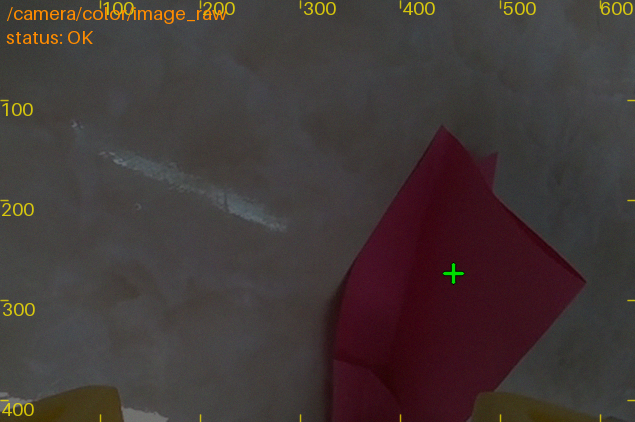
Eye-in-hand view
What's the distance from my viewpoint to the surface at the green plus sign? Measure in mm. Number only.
229
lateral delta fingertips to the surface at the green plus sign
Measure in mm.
60 to the right
